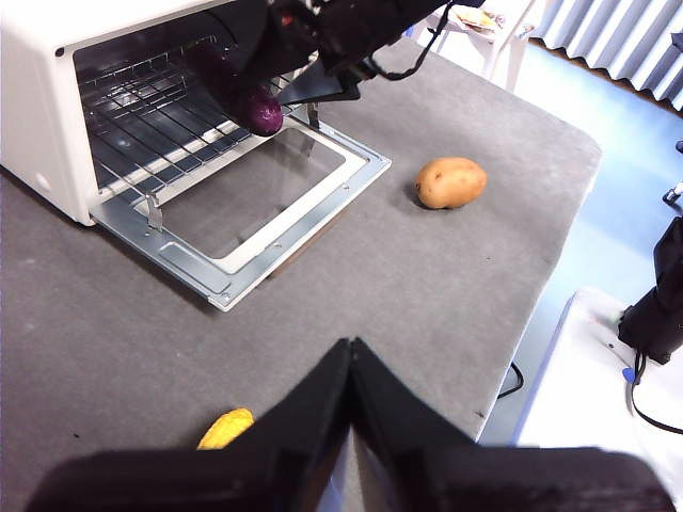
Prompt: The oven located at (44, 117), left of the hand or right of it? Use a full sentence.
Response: To reach the oven located at (44, 117), the hand has to go left.

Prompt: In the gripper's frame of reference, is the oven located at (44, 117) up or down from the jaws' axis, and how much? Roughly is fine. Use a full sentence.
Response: The TCP, moving up or down in the gripper's frame to center on the oven located at (44, 117), needs to go 4 centimeters up.

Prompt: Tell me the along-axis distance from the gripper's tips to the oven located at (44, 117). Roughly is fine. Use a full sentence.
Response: The fingertips would draw even with the oven located at (44, 117) after a forward move of 27 centimeters.

